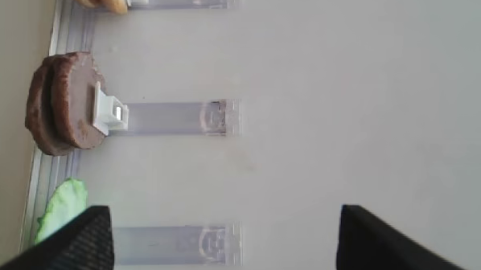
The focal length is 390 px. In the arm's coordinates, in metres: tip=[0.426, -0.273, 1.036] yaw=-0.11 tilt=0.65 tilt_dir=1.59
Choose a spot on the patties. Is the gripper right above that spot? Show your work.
Patties: at (63, 103)
Going straight down, the gripper lands at: (248, 248)
Error right in the image ≈ -0.144 m
Error up in the image ≈ 0.110 m
Image right, in the arm's axes = (cos(yaw), sin(yaw)) = (cos(-0.11), sin(-0.11)) = (0.994, -0.110)
Image up, in the arm's axes = (-sin(yaw), cos(yaw)) = (0.110, 0.994)
Move = error right × image right + error up × image up = -0.144 × (0.994, -0.110) + 0.110 × (0.110, 0.994) = (-0.131, 0.125) m
Target = tip + move = (0.426, -0.273) + (-0.131, 0.125) = (0.295, -0.148) m
Length of the move = √((-0.131)² + 0.125²) = 0.181 m
Lined up (within 0.02 m)? 0.181 ≥ 0.02, so no
